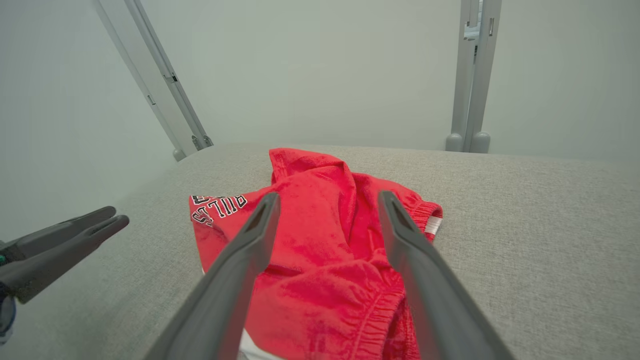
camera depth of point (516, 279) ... 0.19 m
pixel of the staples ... not in the image
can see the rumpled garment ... yes
